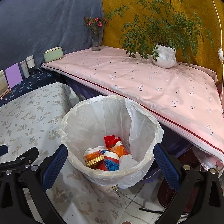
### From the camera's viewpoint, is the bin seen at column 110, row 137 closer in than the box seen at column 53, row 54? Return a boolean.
true

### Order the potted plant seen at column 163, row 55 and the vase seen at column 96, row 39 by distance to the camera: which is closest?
I'd say the potted plant.

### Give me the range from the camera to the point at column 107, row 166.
It's roughly 29.9 cm from the lens.

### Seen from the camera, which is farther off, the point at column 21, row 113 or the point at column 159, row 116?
It would be the point at column 21, row 113.

